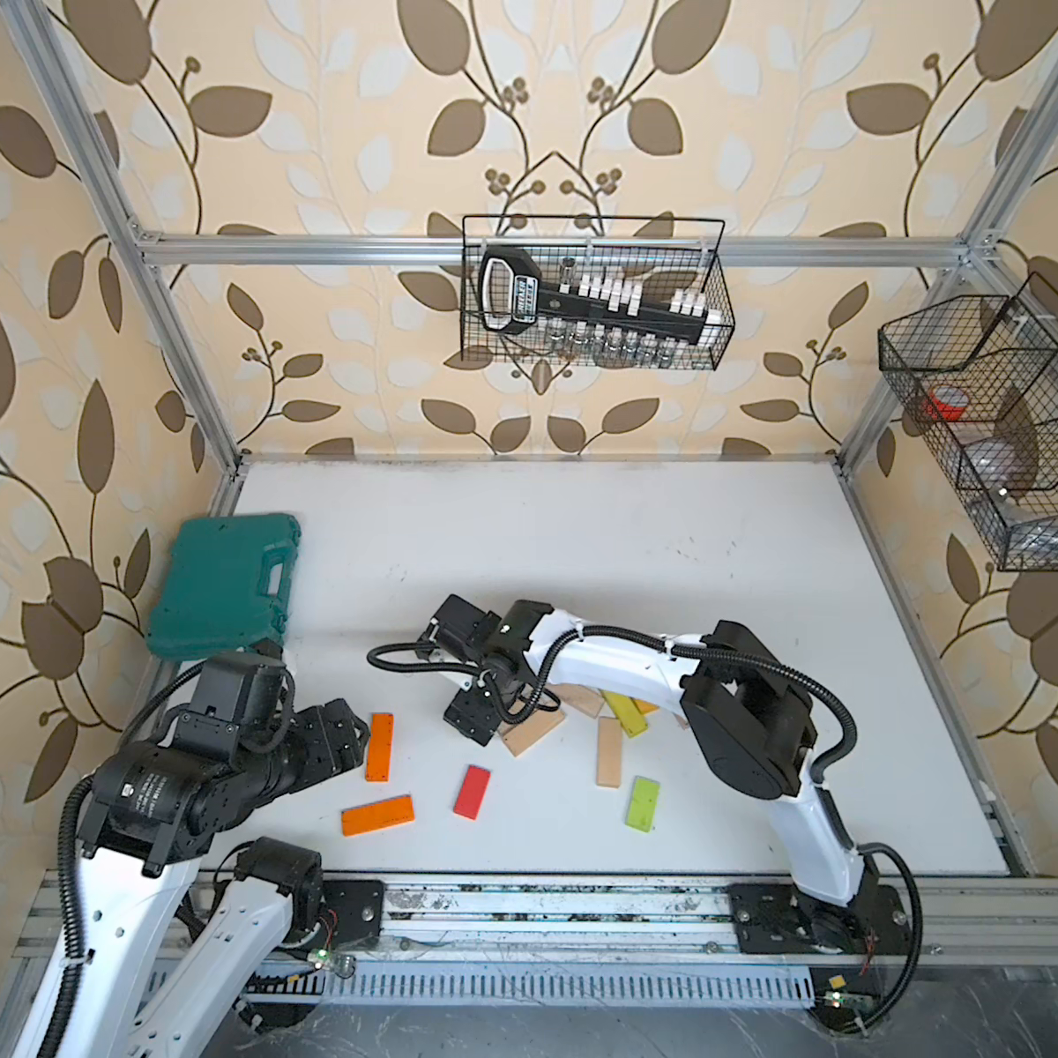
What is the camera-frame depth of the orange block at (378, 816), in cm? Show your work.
Edges: (341, 825), (414, 808)
Real span: about 9.2 cm
Apparent span = sqrt((414 - 341)^2 + (825 - 808)^2) = 75 px
Focal length: about 650 px
Depth = focal length * real span / apparent span = 650 * 9.2 / 75 = 79.7 cm
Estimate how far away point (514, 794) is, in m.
0.847
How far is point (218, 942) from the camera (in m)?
0.577
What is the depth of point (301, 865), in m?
0.664
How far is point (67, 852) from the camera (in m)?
0.416
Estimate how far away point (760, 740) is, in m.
0.519
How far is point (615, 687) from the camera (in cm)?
59.5
